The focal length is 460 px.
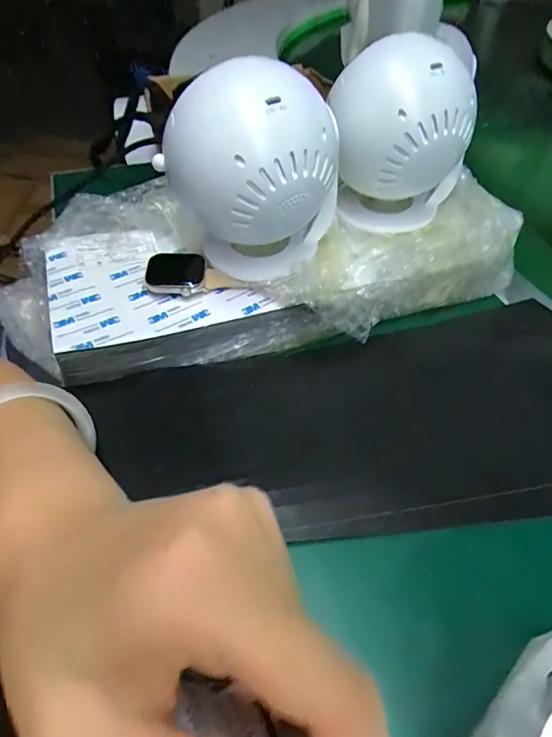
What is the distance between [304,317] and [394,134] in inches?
5.30

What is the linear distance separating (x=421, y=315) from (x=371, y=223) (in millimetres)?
87

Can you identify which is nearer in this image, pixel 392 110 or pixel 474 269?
pixel 392 110

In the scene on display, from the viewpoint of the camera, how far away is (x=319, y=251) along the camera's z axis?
1.100ft

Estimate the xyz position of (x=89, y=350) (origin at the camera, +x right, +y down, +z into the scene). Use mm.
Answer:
(-116, -11, 284)

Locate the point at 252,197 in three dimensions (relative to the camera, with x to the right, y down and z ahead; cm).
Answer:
(-1.3, -9.8, 25.5)

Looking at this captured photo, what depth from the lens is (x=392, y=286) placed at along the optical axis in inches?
11.36

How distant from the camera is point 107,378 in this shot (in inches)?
12.18

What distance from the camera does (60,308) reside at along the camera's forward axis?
304 mm

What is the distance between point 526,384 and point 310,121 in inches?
9.50

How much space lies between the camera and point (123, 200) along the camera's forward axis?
35.6 centimetres

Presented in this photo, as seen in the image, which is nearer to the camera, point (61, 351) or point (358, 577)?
point (358, 577)

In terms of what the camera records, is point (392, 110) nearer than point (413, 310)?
Yes

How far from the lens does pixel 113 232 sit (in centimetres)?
35.7

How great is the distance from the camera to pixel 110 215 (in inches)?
13.84

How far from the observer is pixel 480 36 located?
1512 millimetres

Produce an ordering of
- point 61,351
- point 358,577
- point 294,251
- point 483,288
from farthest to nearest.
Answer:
point 483,288 > point 294,251 > point 61,351 > point 358,577

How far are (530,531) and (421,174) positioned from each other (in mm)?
241

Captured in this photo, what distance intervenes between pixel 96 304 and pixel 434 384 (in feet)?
0.86

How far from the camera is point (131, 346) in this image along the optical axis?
11.55 inches

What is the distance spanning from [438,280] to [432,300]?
0.02m

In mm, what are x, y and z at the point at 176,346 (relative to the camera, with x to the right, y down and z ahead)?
(-67, -16, 306)

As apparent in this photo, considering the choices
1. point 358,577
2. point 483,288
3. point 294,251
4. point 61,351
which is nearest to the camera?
point 358,577
